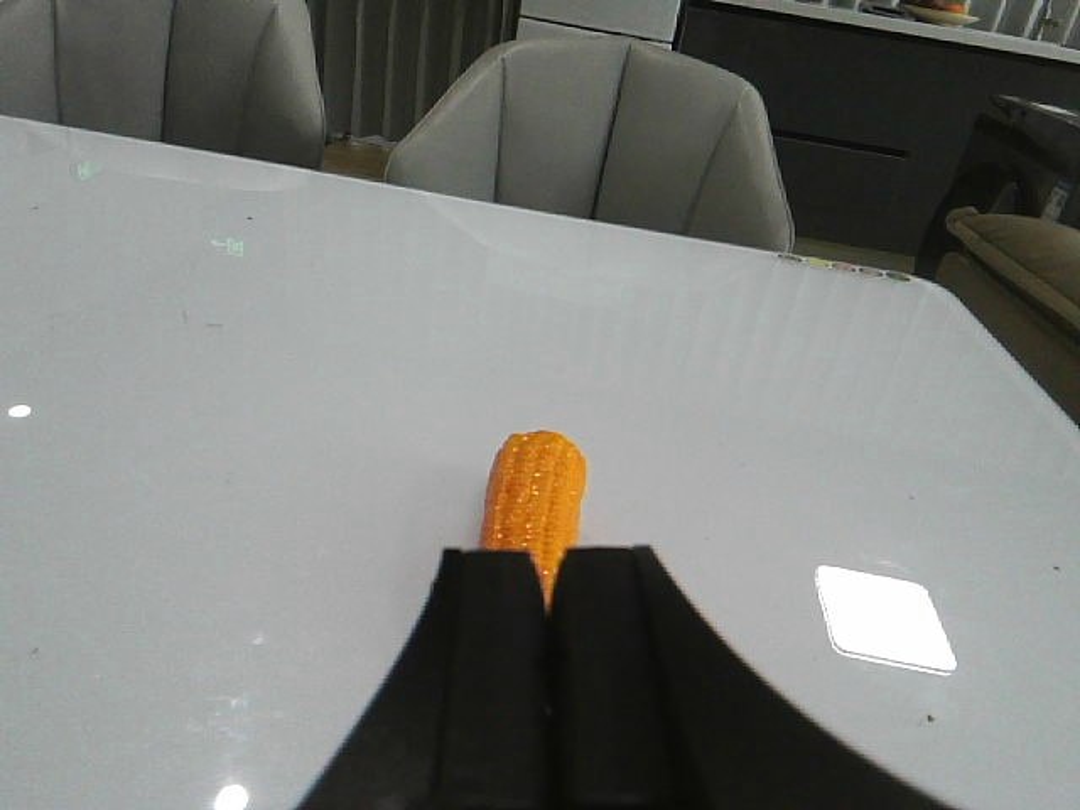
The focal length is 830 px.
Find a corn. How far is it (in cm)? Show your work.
Pixel: (535, 486)
Endpoints: (485, 509), (580, 523)
Size in pixels = √((580 − 485)² + (523 − 509)²) = 96 px
Physical size ≈ 4.2 cm
Distance = focal length × physical size ÷ size in pixels = 830 × 4.2 ÷ 96 = 36.3 cm
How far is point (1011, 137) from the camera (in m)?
1.93
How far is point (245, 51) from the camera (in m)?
1.11
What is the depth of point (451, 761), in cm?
7.3
